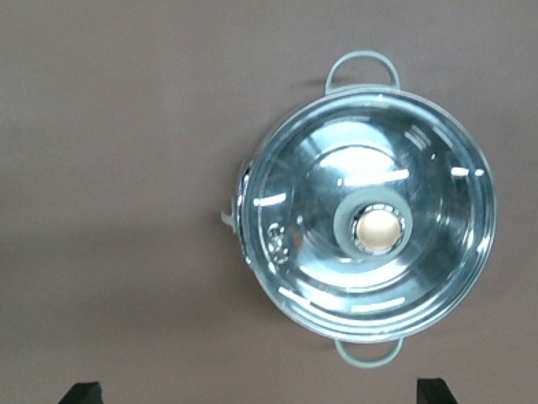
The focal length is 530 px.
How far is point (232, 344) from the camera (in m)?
0.649
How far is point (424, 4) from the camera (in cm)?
60.6
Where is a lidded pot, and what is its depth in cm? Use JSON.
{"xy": [368, 226], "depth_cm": 45.2}
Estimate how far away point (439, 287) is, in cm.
53.6
